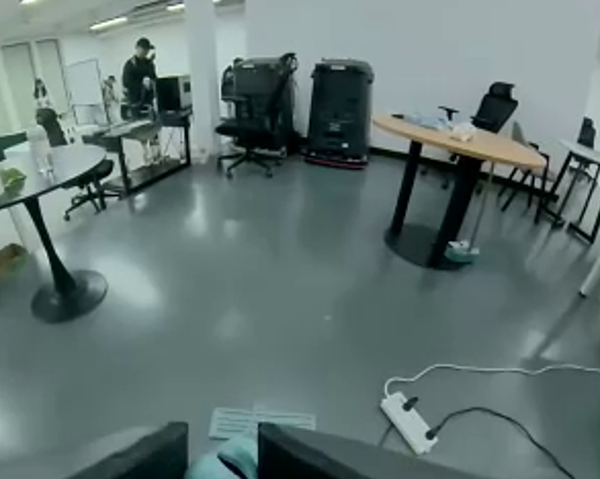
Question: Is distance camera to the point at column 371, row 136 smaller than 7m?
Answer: yes

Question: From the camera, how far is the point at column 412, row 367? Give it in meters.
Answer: 1.2

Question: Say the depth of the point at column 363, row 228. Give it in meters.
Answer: 2.2

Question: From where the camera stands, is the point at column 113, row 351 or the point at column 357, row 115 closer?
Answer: point at column 113, row 351

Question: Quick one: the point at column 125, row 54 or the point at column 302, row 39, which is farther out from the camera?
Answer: point at column 125, row 54

